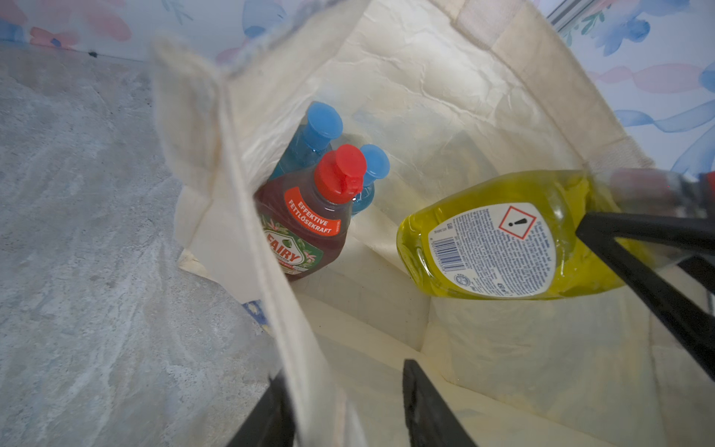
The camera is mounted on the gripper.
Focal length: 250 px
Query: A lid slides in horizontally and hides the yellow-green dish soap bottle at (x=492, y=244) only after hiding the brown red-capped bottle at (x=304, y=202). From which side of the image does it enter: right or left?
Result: left
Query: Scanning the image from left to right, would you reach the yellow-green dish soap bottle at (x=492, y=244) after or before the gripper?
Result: after
